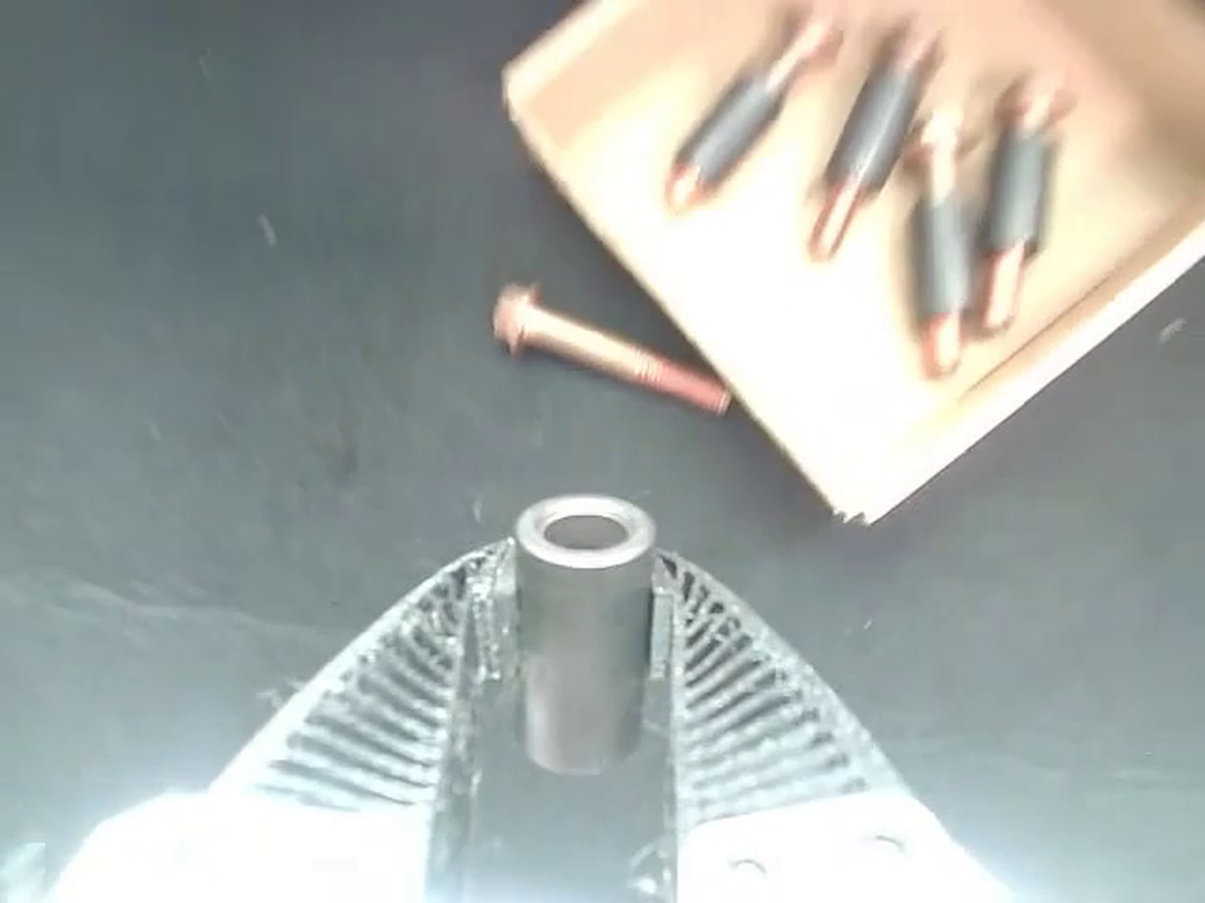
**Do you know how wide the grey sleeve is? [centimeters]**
1.9 cm

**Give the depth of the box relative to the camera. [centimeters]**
25.6 cm

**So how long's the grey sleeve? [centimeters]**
4.3 cm

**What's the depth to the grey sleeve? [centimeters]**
12.2 cm

